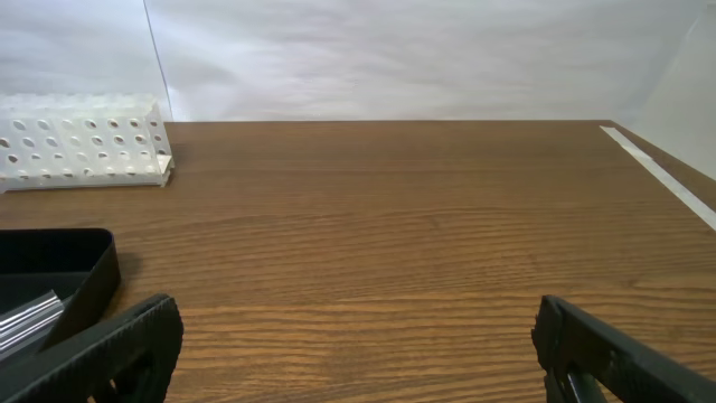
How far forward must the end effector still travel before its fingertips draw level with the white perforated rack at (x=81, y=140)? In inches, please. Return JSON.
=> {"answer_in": 10.9}
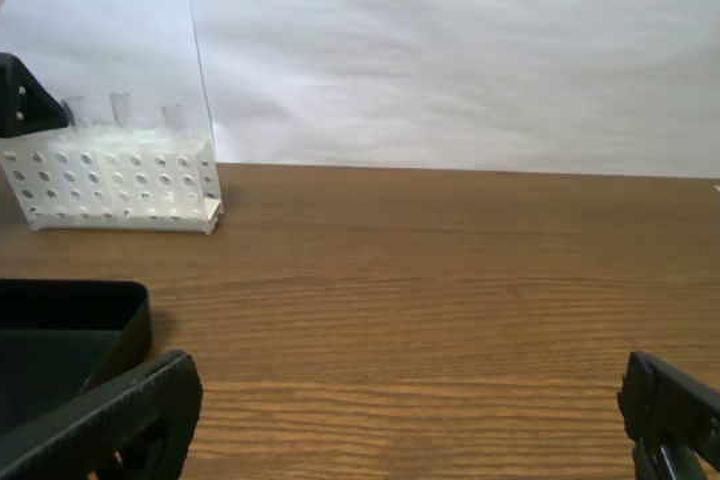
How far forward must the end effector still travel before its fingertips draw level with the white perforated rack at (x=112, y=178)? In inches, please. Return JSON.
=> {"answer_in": 11.4}
